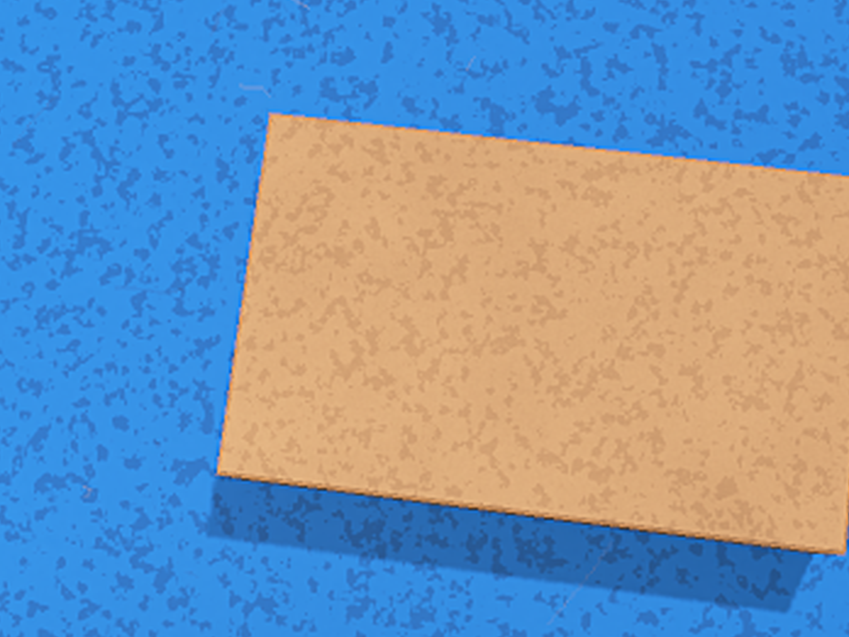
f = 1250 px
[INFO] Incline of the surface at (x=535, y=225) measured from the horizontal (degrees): 0
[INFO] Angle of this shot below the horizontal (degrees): 79
